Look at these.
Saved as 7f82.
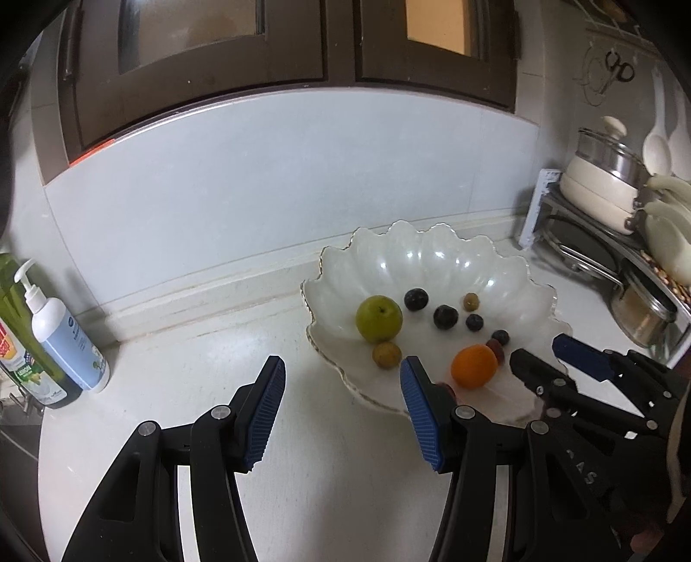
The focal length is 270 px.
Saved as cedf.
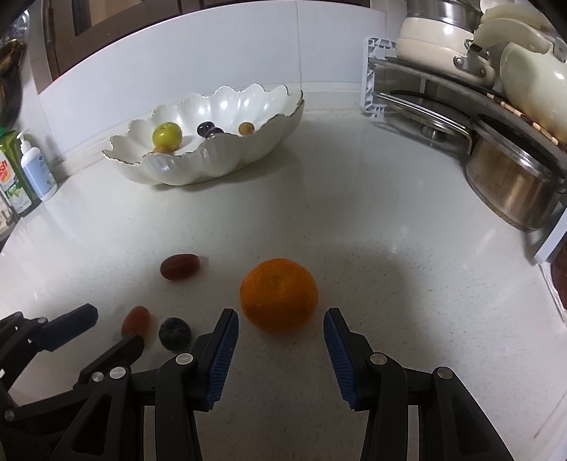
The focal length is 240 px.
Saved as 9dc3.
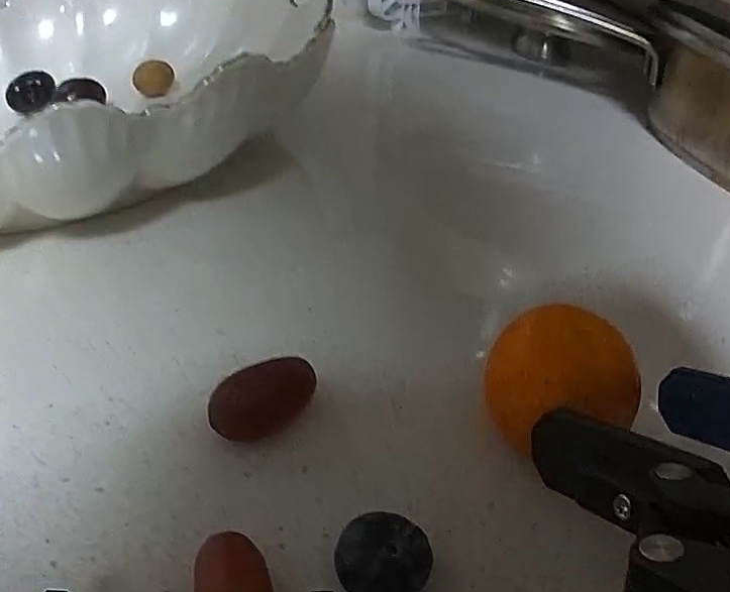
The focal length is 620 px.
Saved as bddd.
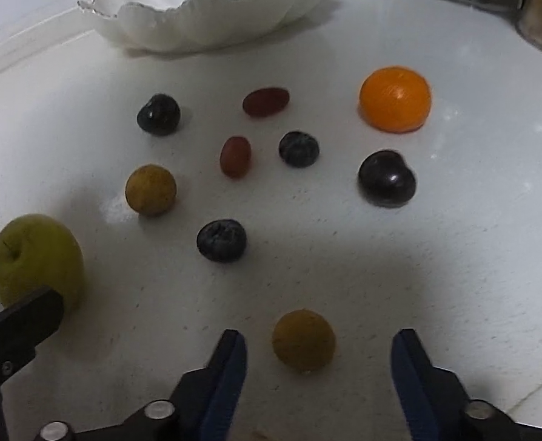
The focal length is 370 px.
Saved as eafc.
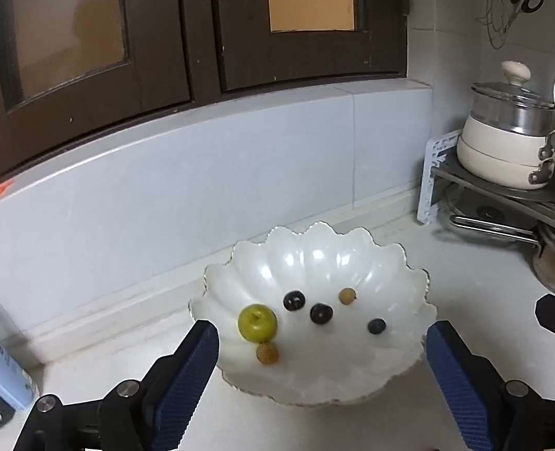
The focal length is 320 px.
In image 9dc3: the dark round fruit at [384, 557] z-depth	0.128 m.
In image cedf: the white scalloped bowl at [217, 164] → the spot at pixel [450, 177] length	0.298 m.
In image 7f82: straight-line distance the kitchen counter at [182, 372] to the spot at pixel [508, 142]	0.595 m.
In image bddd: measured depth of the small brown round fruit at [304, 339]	0.126 m.
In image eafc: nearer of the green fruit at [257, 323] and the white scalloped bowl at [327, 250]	The green fruit.
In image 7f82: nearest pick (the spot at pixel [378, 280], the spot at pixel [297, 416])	The spot at pixel [297, 416].
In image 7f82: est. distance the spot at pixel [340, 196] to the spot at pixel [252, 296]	0.169 m.
